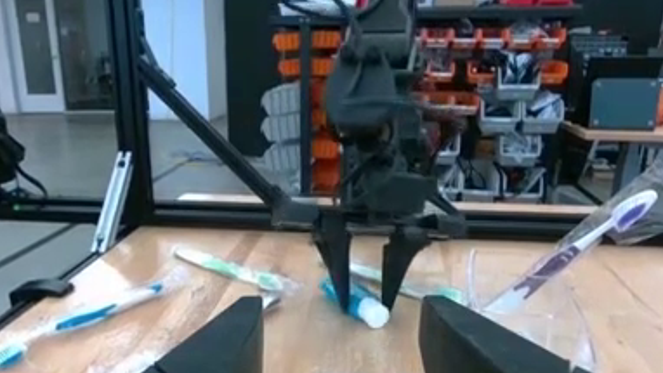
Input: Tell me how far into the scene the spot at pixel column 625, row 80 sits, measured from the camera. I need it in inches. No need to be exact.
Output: Depth: 86 in.
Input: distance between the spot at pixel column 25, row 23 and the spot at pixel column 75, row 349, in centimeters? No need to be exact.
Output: Roughly 488 cm.
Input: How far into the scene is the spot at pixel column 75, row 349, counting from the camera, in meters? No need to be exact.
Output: The spot at pixel column 75, row 349 sits about 0.45 m away.
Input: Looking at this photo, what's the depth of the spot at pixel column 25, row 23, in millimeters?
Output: Roughly 4482 mm from the viewpoint.
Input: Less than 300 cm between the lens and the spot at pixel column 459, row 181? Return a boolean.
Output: True
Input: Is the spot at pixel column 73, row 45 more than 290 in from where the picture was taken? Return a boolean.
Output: False
